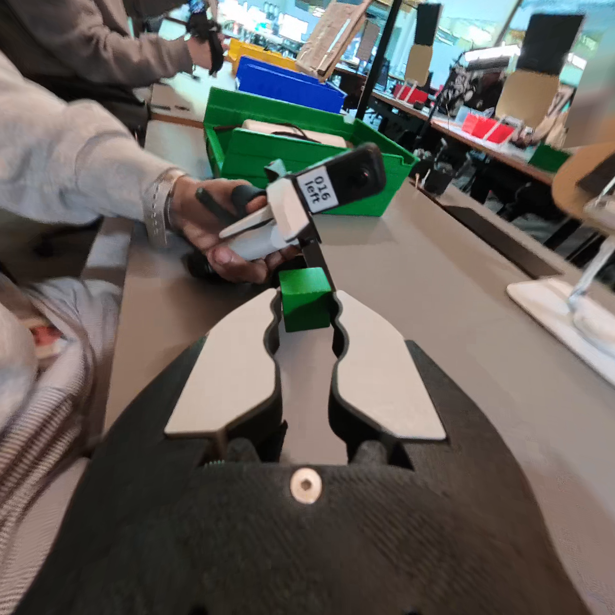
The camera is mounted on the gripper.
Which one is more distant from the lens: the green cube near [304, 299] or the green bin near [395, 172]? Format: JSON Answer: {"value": "green bin"}
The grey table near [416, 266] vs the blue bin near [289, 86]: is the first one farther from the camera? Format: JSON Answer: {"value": false}
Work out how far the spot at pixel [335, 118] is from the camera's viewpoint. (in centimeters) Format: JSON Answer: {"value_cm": 49.8}
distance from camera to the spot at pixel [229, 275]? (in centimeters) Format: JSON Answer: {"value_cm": 22.9}
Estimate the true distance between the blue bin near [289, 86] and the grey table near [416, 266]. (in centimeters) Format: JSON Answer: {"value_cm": 64.1}
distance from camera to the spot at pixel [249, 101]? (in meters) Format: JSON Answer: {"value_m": 0.433}
